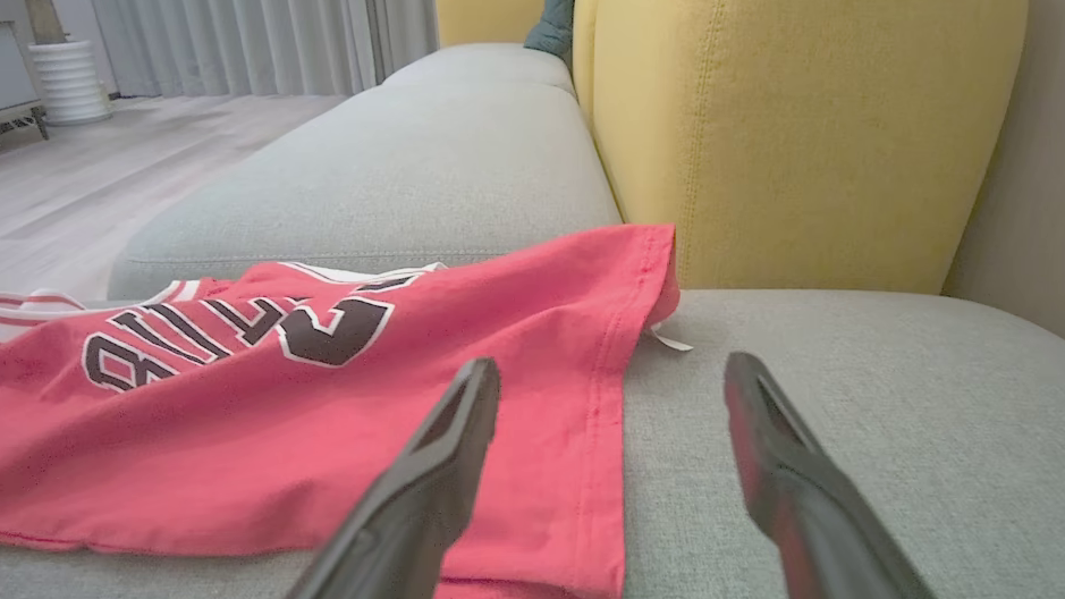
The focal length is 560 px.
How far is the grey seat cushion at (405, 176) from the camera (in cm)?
73.5
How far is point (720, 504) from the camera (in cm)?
23.5
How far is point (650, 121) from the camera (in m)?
0.59
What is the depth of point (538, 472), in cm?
23.3
